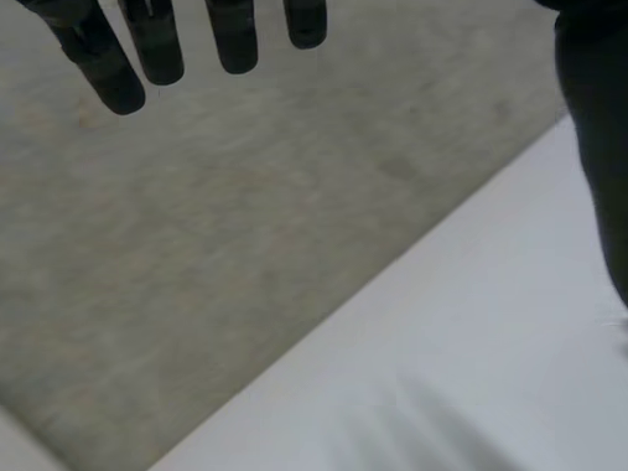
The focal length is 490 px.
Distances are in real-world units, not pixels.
How far is the spot at pixel (138, 431) to the spot at pixel (93, 280)? Round it. Write numbers in words. Answer: twenty-one centimetres
distance from camera to the spot at pixel (93, 280)? Round it. Write numbers in words. Answer: sixty-three centimetres
The spot at pixel (124, 208) to the spot at pixel (66, 92), how far? Round it. Write numbers in words. Answer: sixteen centimetres
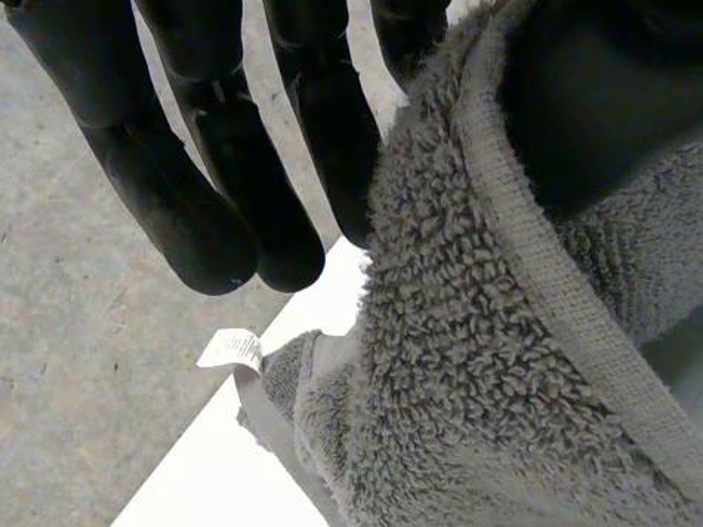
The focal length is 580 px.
How far is the spot at pixel (329, 274) to the spot at pixel (18, 381)? Round it. Write numbers in words. Answer: thirty-three centimetres
distance from camera to the spot at pixel (129, 347)? Round it. Write numbers in words. Answer: sixty-two centimetres
The spot at pixel (9, 372) to the spot at pixel (113, 295), how far? Round it. Write numbers in words. Answer: twelve centimetres
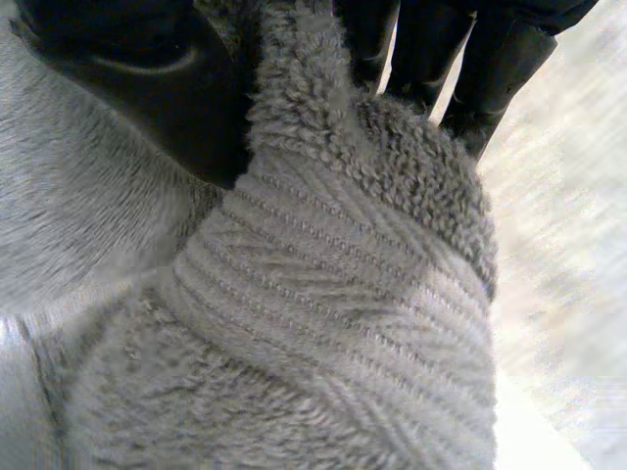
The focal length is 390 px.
How far is the spot at pixel (565, 369) to the spot at pixel (596, 283)? Round it. Write numbers in words. Answer: thirteen centimetres
distance from camera to the spot at pixel (596, 283)? Round it. Write numbers in words. Answer: fifty centimetres
The spot at pixel (509, 245) to the spot at pixel (572, 300), how far? Round it. Write numbers in words. Answer: eleven centimetres
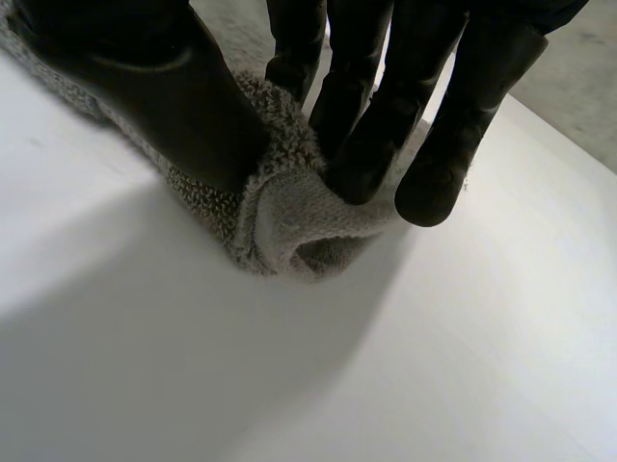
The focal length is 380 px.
How far is the spot at pixel (51, 289) to the spot at pixel (438, 444)? Round it. Write numbers in words. Answer: twelve centimetres
distance from camera to the spot at pixel (556, 103)? Round it. Write numbers in words. Answer: fifty-five centimetres
The spot at pixel (470, 334) to the spot at pixel (397, 286), how far? Round it. Write numbers in words. Answer: four centimetres
